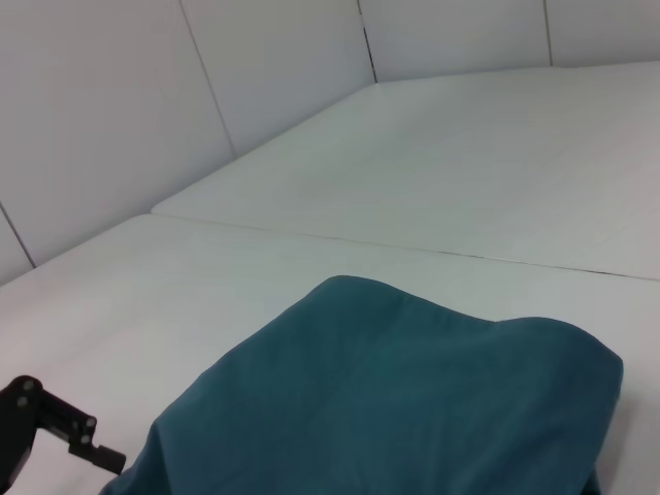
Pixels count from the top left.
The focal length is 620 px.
What's the depth of the spot at pixel (x=202, y=481) in this frame (m)?

0.369 meters.

How far off is the spot at pixel (x=600, y=171) from whoever took this picture (m)?

0.653 meters.

how far between the spot at pixel (x=342, y=83) and the spot at pixel (x=296, y=71)
(Unit: m)

0.123 meters.

Estimate the camera's range to the spot at pixel (x=263, y=135). (Unit: m)

1.146 meters.

What's the distance to the spot at pixel (x=296, y=71) from the camera position (m)?

1.177 meters.

Where along the depth axis is the spot at pixel (x=342, y=83), counting from the camera (m)?

1.263 meters.

Is the distance from the camera to the spot at pixel (x=22, y=58) greater than the distance to the spot at pixel (x=550, y=307)? Yes or no?

Yes.

